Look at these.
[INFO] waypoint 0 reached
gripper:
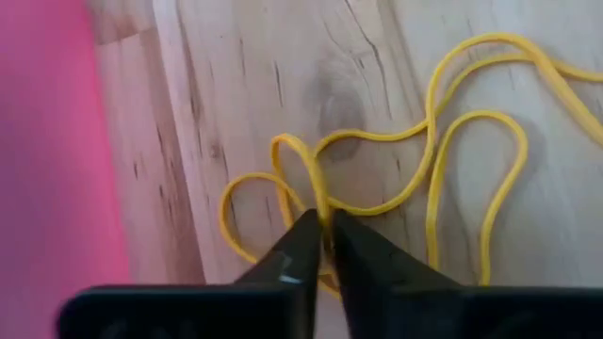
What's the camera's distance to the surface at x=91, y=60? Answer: 13.2 centimeters
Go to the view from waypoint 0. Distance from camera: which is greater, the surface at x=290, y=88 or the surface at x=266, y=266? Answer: The surface at x=290, y=88
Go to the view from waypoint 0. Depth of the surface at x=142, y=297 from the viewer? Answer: 3.4 centimeters
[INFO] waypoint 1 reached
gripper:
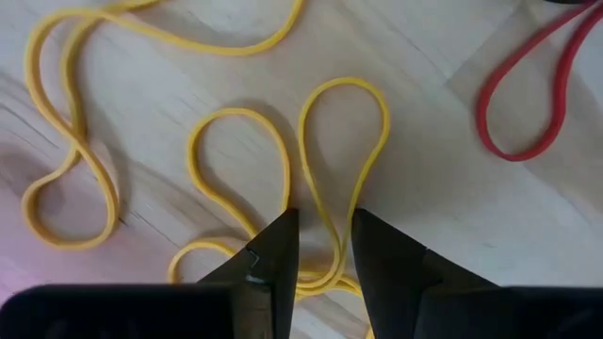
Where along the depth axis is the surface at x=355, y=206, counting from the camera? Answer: 10.7 centimeters
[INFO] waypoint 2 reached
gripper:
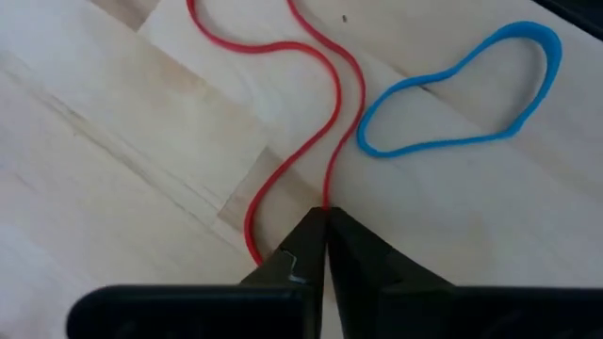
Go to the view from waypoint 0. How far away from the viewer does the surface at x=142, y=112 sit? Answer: 12.8 centimeters
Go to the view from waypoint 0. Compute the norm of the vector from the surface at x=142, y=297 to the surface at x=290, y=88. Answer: 9.6 centimeters
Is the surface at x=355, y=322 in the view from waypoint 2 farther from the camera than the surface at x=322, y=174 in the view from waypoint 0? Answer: No
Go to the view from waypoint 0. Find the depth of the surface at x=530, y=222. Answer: 10.1 centimeters
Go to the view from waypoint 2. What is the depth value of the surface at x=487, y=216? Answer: 10.1 centimeters
